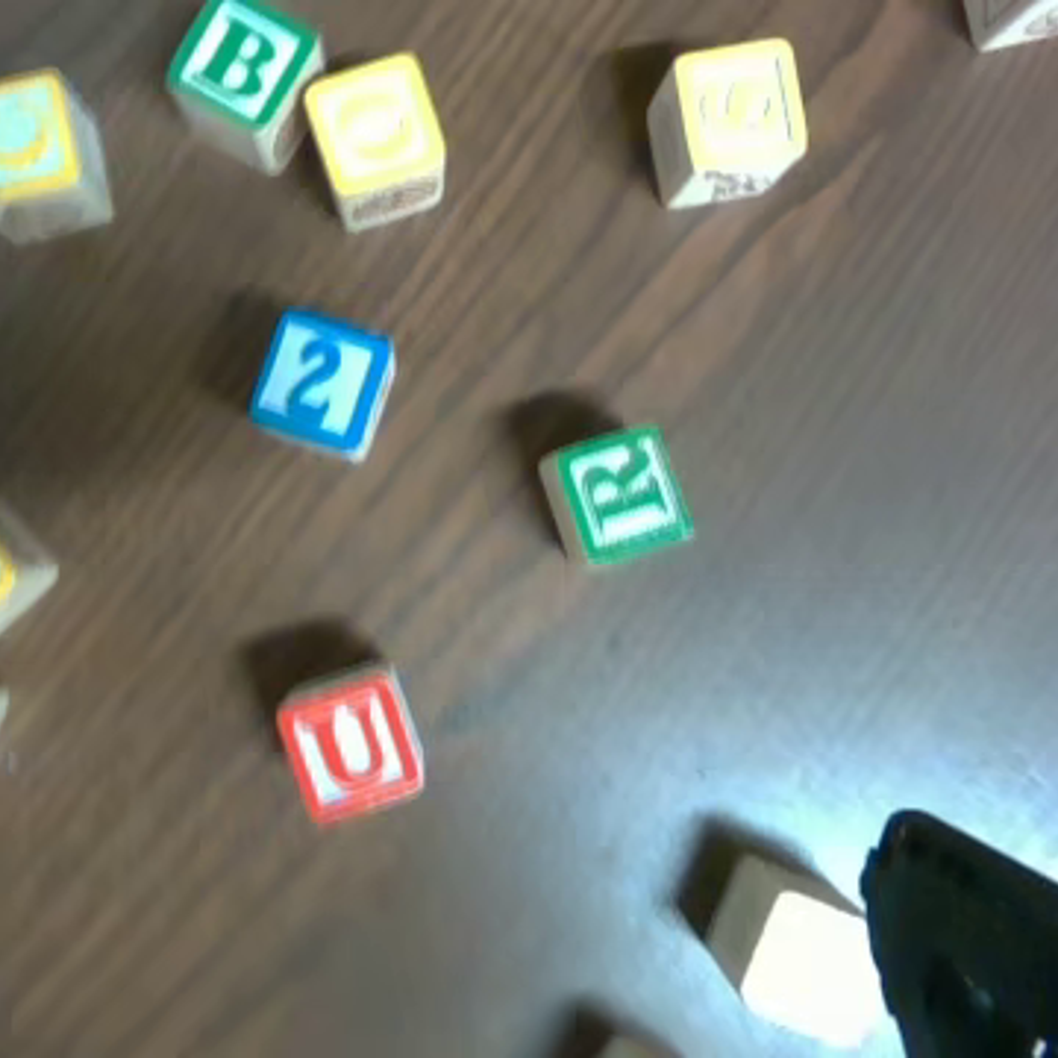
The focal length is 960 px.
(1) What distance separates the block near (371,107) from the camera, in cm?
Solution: 24.0 centimetres
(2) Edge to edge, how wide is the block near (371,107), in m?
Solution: 0.030 metres
